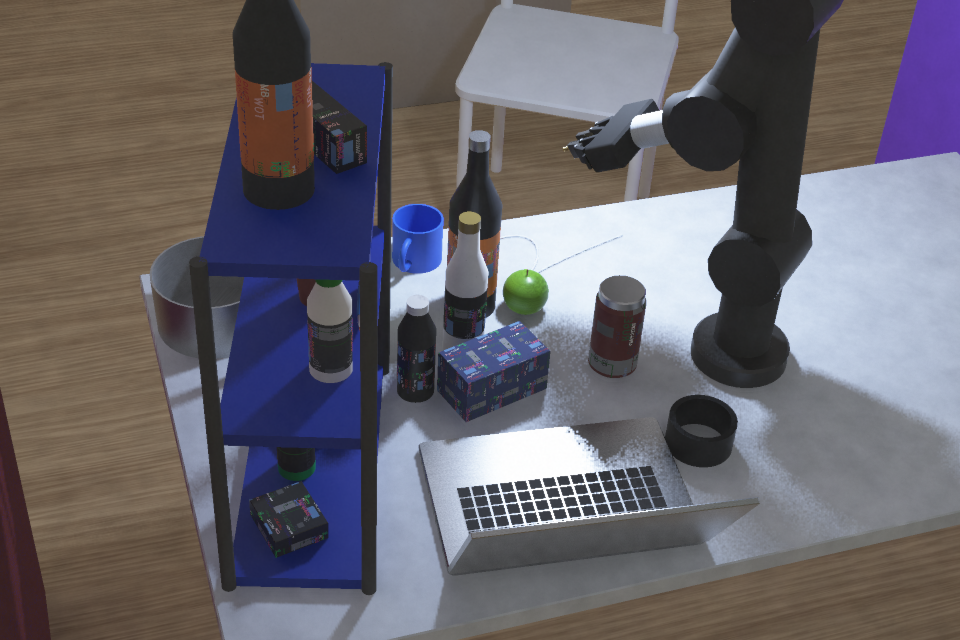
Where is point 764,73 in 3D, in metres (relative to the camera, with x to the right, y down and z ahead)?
(0.354, -0.306, 1.815)

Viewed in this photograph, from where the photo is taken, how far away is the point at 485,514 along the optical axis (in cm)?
186.3

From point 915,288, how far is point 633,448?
0.617 metres

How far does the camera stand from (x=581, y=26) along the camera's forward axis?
335.8 cm

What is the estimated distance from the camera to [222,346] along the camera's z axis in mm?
2074

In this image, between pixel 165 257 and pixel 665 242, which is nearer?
pixel 165 257

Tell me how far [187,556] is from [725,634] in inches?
38.89

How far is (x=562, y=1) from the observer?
3.859 m

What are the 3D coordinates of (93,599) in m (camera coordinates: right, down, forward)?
(-0.688, 0.498, 2.599)

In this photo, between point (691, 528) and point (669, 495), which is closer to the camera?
point (691, 528)

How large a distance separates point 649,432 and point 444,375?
0.292 m

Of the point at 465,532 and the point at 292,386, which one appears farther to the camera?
the point at 465,532

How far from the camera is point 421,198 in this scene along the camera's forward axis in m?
3.598

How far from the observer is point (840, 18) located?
4.430 meters

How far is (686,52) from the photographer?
4.224 m

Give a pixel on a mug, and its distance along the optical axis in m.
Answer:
[417, 238], 2.217 m

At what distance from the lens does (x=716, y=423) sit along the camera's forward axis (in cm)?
201.4

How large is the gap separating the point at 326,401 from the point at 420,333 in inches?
12.93
